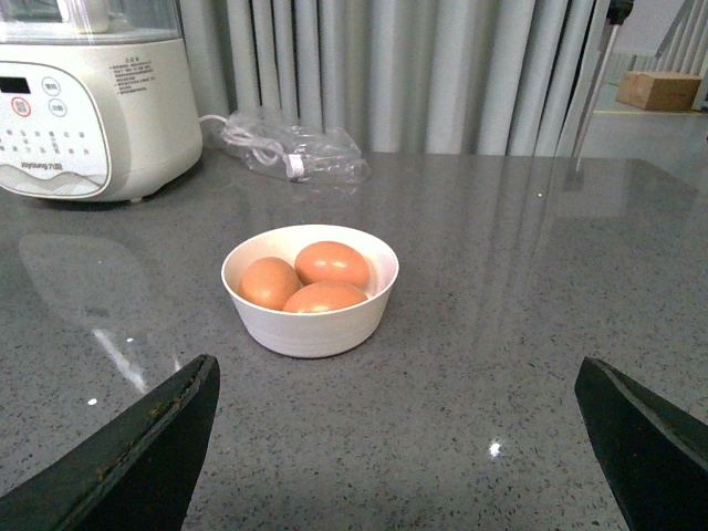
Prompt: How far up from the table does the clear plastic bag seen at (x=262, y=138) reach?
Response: 58 mm

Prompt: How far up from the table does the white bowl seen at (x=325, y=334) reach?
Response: 46 mm

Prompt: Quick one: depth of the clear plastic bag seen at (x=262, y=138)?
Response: 617 mm

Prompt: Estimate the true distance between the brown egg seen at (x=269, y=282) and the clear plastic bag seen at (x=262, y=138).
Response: 384 mm

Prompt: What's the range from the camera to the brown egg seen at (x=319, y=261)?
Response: 322 mm

